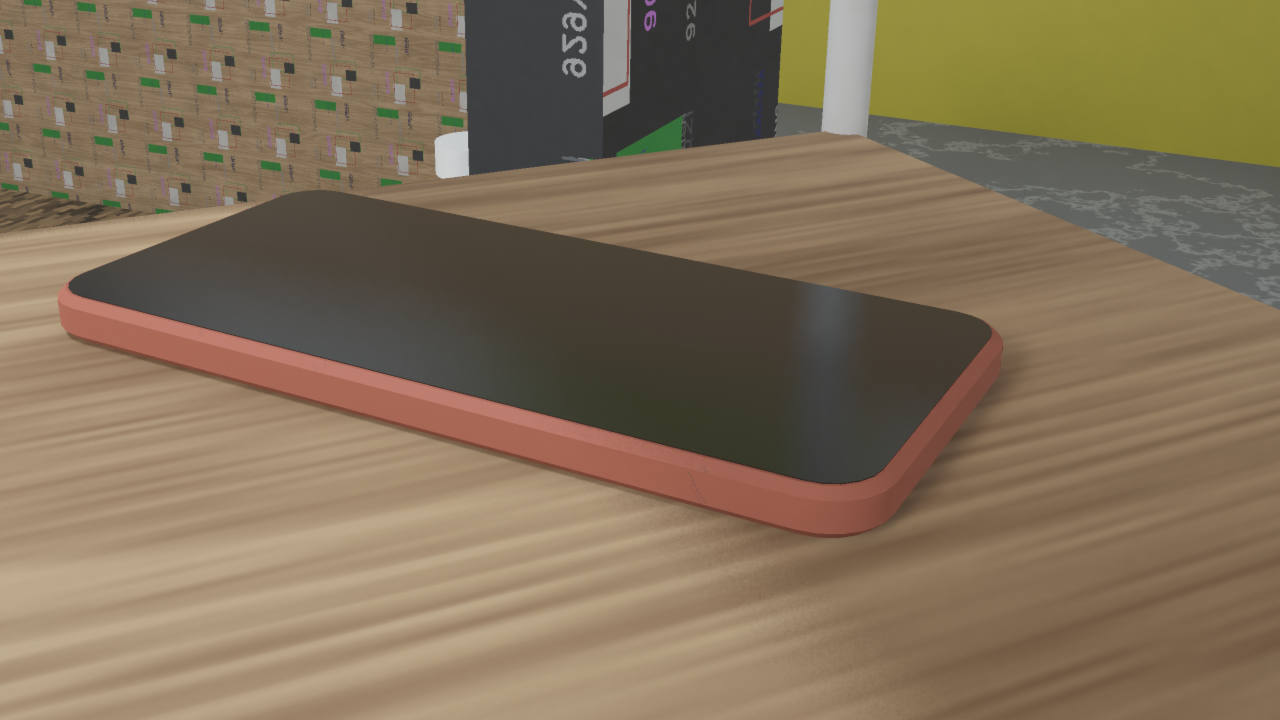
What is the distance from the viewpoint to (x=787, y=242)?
31.3cm

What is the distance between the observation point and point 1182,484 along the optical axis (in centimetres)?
21.8

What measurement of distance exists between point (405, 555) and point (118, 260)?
0.358ft

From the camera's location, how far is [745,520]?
0.205 meters

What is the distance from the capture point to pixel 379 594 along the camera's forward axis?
0.612 feet

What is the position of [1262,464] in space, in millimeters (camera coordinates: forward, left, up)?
(224, -94, -16)

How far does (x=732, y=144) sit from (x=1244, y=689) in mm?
236

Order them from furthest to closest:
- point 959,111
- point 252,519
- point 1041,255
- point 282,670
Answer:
point 959,111, point 1041,255, point 252,519, point 282,670

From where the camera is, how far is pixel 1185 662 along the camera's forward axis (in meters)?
0.176

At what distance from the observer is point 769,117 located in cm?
68.0

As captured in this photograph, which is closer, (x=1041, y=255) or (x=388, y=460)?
(x=388, y=460)

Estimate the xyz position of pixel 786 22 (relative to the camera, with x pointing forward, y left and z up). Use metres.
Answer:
(1.294, -0.127, 0.294)

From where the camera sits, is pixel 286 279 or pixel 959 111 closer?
pixel 286 279

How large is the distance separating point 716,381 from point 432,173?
339.0cm

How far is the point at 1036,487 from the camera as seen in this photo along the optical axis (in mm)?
216

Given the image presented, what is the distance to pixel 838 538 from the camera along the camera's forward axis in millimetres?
201

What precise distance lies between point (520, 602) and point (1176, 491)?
98mm

